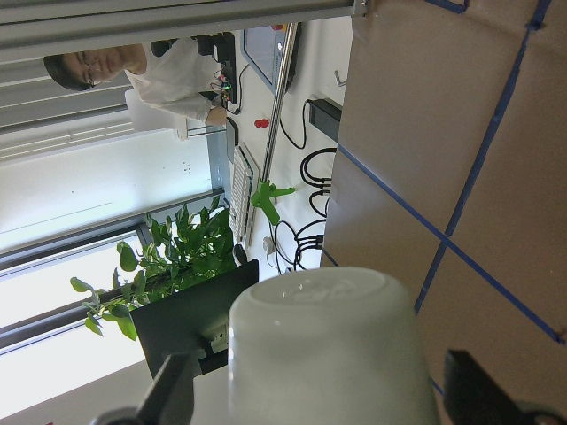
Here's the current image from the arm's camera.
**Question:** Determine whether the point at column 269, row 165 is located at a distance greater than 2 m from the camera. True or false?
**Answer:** false

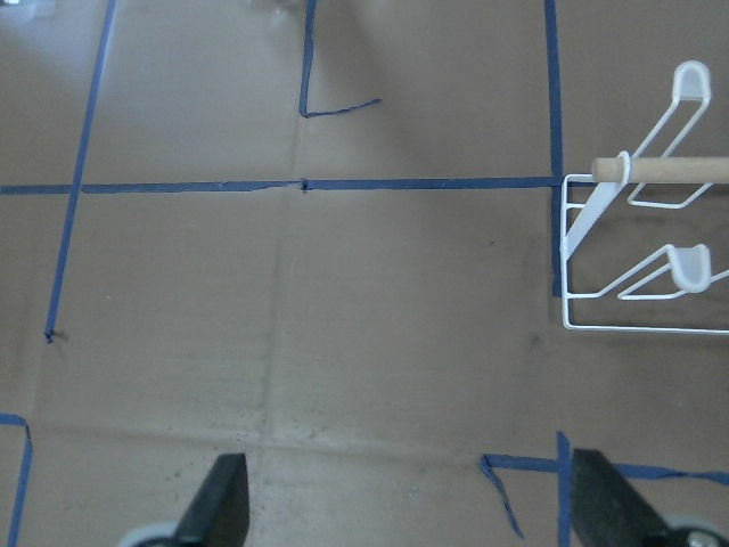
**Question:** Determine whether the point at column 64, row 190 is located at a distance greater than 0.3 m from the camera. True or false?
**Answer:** true

